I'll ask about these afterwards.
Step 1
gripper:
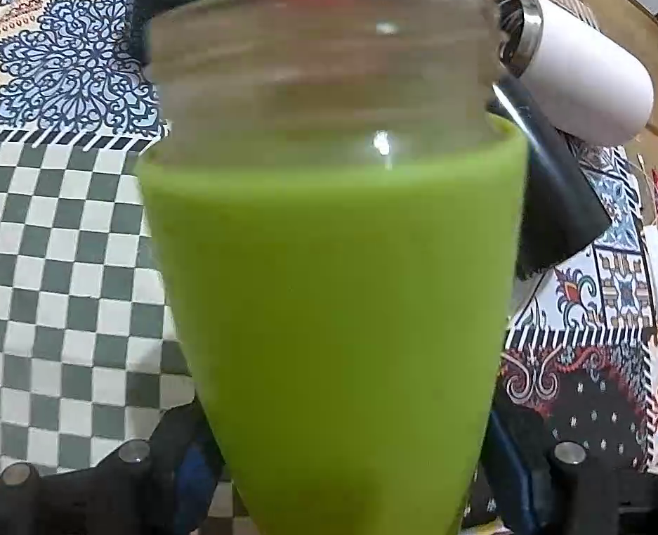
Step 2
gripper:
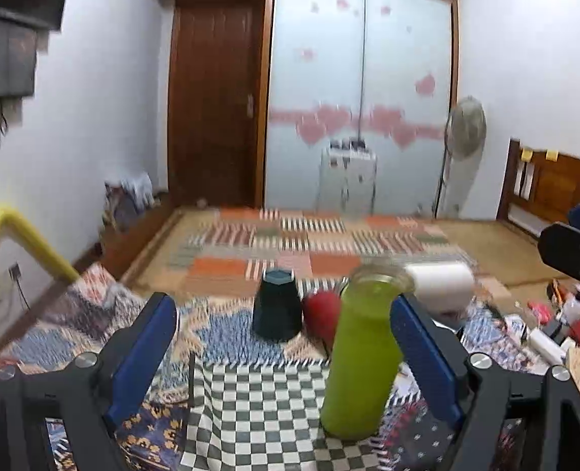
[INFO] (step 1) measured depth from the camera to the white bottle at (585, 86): 22.2 centimeters
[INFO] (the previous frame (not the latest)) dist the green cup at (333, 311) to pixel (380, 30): 3.5 centimeters
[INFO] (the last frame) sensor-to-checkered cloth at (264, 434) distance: 27.0 centimeters
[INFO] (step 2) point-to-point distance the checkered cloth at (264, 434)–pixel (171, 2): 325.6 centimeters
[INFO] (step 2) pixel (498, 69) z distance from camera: 152.5 centimeters
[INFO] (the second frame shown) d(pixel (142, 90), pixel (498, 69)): 271.9 centimeters
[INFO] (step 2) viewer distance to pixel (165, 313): 10.3 centimeters
